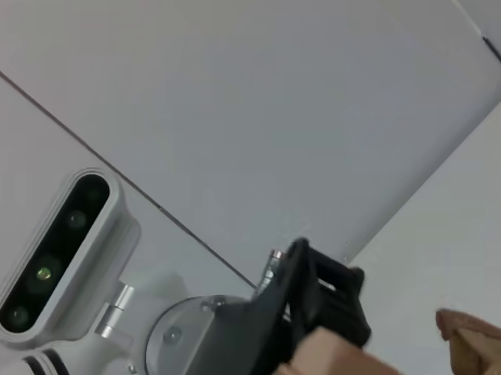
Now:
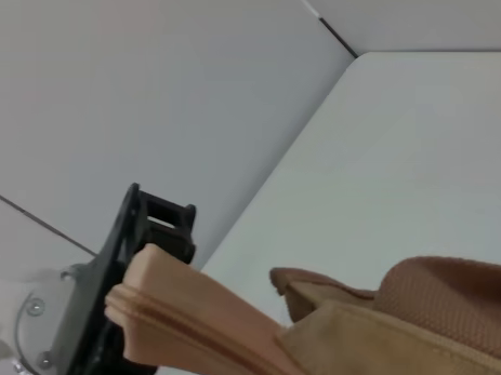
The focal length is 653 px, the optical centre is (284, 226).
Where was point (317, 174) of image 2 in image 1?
[465, 205]
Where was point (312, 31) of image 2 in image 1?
[473, 52]
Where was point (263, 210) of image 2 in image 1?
[400, 237]
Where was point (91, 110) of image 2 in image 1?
[238, 120]
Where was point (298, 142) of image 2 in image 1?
[445, 168]
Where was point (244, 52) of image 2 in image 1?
[397, 70]
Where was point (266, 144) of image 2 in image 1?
[410, 167]
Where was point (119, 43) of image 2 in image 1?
[272, 55]
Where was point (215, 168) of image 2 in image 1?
[354, 188]
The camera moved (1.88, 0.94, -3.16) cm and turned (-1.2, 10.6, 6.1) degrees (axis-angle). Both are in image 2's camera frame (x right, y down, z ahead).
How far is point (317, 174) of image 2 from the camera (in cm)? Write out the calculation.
In image 1: (465, 205)
Lens distortion: small
Corrected for the turn = (465, 205) rotated by (1.2, -10.6, -6.1) degrees = (336, 180)
Disparity in x = 336 - 317 = 19 px
Pixels from centre = 336 - 284 = 52 px
Depth = (focal length × move right - pixels from centre × move ahead) / disparity = (653 × 1.88 - 52 × (-3.16)) / 19 = (1227.64 - (-164.32)) / 19 = 1391.96 / 19 = 73.3 cm
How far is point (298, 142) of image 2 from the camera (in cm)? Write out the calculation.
In image 1: (445, 168)
Lens distortion: small
Corrected for the turn = (445, 168) rotated by (1.2, -10.6, -6.1) degrees = (314, 146)
Disparity in x = 314 - 298 = 16 px
Pixels from centre = 314 - 284 = 30 px
Depth = (focal length × move right - pixels from centre × move ahead) / disparity = (653 × 1.88 - 30 × (-3.16)) / 16 = (1227.64 - (-94.8)) / 16 = 1322.44 / 16 = 82.7 cm
